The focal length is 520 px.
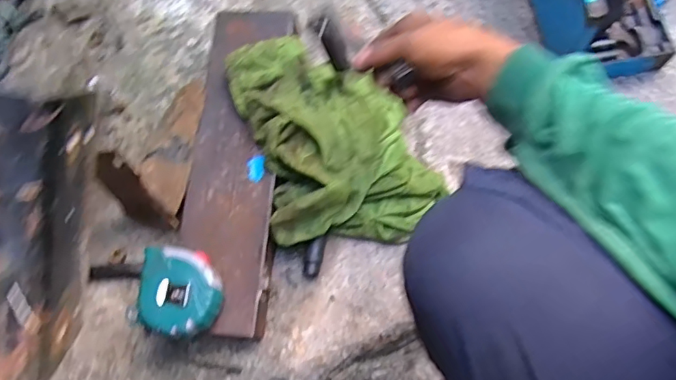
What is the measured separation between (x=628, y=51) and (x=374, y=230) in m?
0.456

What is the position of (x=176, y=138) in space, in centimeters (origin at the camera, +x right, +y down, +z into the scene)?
(-19.6, -6.3, 63.6)

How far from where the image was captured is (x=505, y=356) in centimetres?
32.0

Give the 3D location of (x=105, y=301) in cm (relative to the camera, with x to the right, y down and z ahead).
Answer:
(-29.4, 14.1, 66.2)

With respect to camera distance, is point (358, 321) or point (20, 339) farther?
point (358, 321)

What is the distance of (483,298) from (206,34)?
24.20 inches

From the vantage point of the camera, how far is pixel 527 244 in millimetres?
334

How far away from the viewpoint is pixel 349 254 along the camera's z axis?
652 mm

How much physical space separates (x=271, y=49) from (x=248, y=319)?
13.35 inches

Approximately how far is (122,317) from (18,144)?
1.664ft

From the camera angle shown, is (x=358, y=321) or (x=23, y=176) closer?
(x=23, y=176)

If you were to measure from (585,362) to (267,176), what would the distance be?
42.5cm

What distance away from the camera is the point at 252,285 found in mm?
599

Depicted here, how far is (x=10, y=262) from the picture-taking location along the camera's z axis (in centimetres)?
21.9

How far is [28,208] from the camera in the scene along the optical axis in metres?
0.215

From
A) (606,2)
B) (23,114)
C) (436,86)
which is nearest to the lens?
(23,114)

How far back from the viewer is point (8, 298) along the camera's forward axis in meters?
0.221

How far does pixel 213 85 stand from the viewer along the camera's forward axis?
0.675m

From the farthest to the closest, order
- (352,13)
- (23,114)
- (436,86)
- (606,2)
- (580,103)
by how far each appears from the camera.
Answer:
(352,13) → (606,2) → (436,86) → (580,103) → (23,114)

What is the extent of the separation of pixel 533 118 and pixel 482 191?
0.271 ft

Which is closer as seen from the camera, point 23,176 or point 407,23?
point 23,176

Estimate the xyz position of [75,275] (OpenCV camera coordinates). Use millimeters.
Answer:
(-135, 44, 270)

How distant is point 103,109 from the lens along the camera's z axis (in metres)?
0.730
